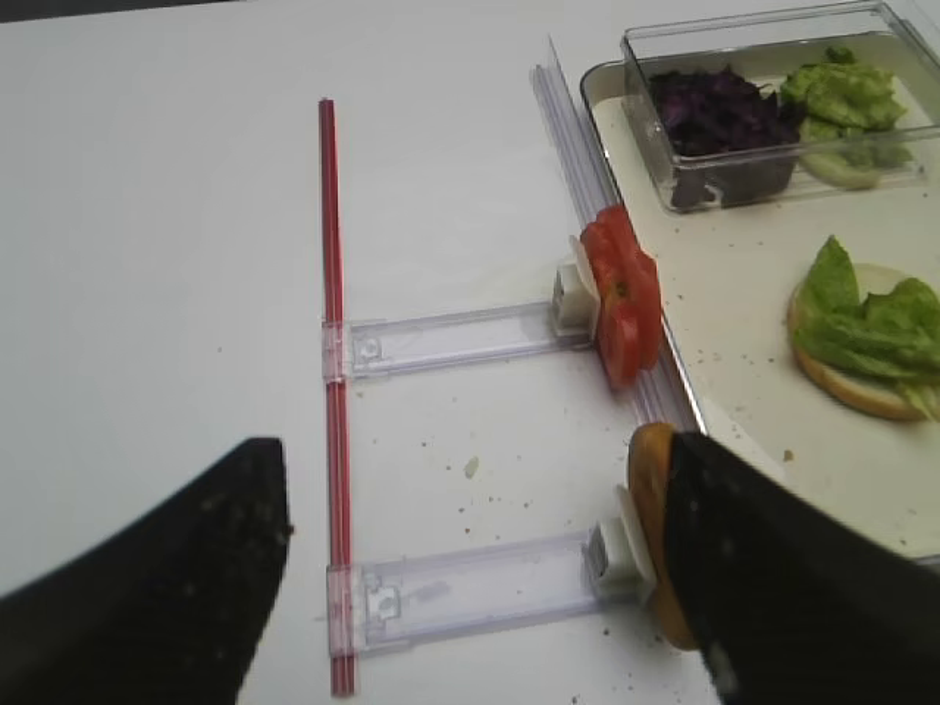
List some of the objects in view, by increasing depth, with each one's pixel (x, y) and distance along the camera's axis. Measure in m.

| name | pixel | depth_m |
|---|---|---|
| red rod | [342, 670] | 0.320 |
| clear plastic rail | [403, 602] | 0.336 |
| red tomato | [639, 270] | 0.352 |
| red tomato | [619, 328] | 0.359 |
| green lettuce leaf | [895, 335] | 0.369 |
| round bread bun | [868, 395] | 0.371 |
| clear plastic rail | [663, 392] | 0.392 |
| clear plastic rail | [411, 345] | 0.416 |
| white tray | [729, 278] | 0.434 |
| green lettuce leaf | [859, 96] | 0.482 |
| purple cabbage | [702, 113] | 0.487 |
| clear plastic container | [763, 49] | 0.518 |

